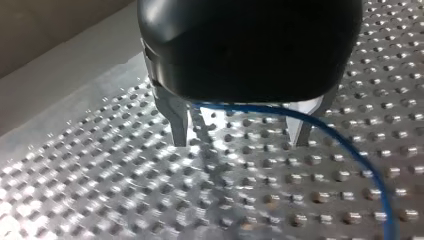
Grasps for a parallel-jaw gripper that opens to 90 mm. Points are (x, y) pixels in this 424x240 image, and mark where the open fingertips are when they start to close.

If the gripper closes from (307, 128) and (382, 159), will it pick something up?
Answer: Yes

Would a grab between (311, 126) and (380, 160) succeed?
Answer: Yes

